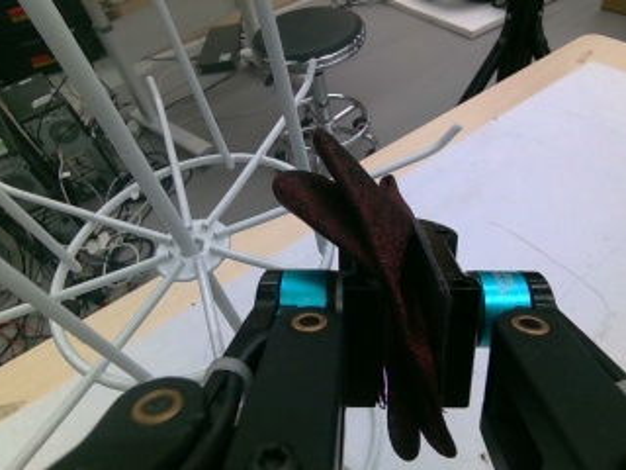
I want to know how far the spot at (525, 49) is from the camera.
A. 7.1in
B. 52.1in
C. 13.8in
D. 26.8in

B

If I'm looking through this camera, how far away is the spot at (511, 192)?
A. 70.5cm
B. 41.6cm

B

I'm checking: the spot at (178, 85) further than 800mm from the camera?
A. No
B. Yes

B

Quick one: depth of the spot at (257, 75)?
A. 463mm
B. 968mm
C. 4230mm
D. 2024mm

D

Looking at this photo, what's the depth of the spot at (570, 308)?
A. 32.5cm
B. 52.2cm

A

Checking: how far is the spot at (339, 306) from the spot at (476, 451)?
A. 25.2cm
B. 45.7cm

A

